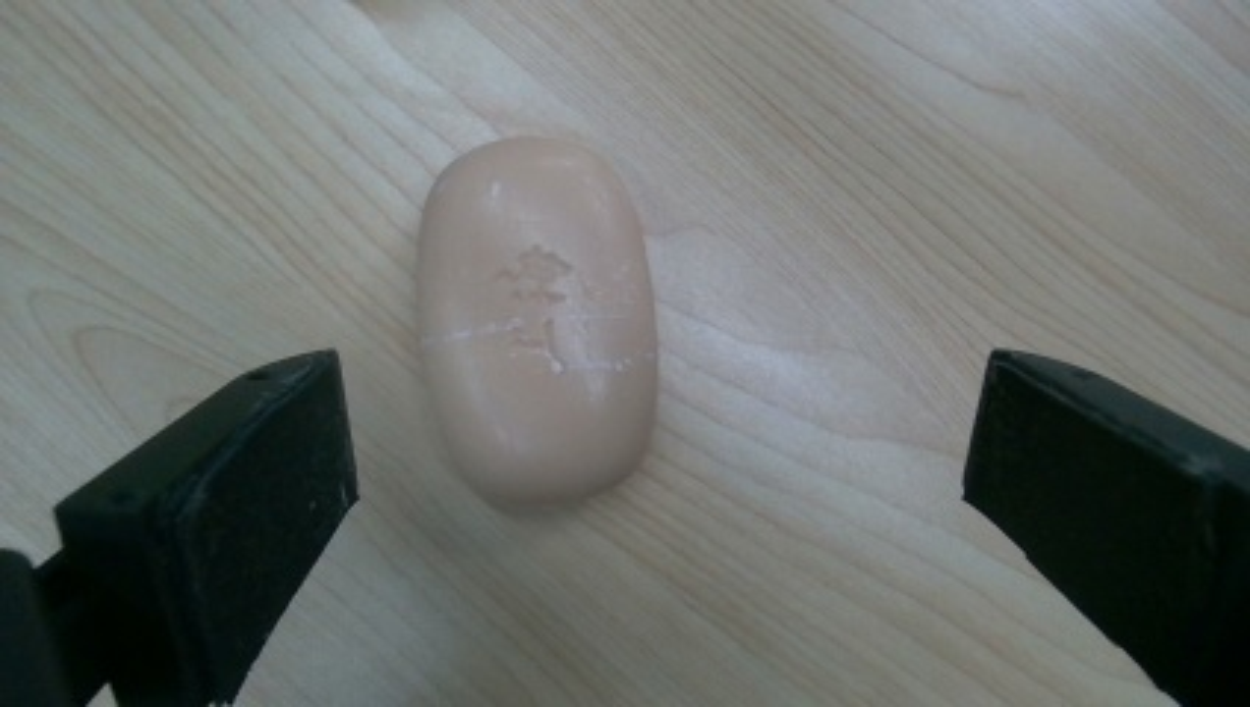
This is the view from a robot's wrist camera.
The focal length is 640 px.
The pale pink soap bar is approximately 2.2 inches in width.
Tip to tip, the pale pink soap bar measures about 3.5 inches.
